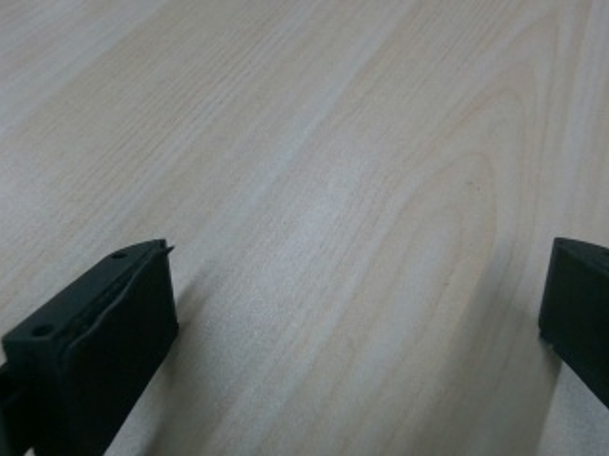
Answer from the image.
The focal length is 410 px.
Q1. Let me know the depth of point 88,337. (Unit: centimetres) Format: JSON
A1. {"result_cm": 6.0}

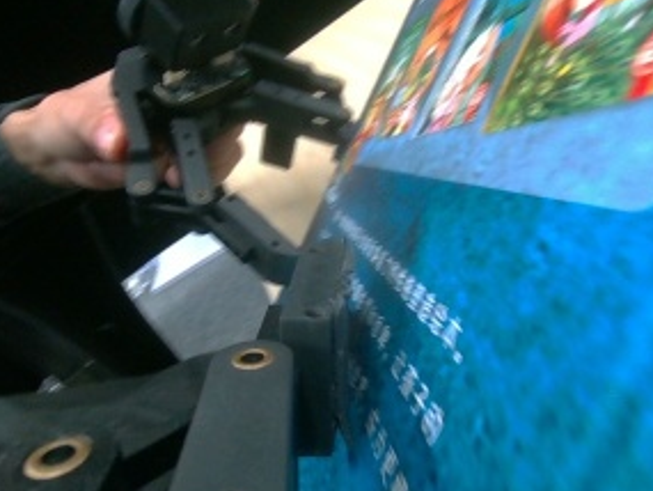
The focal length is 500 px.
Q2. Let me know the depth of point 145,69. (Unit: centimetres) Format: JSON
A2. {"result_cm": 22.5}

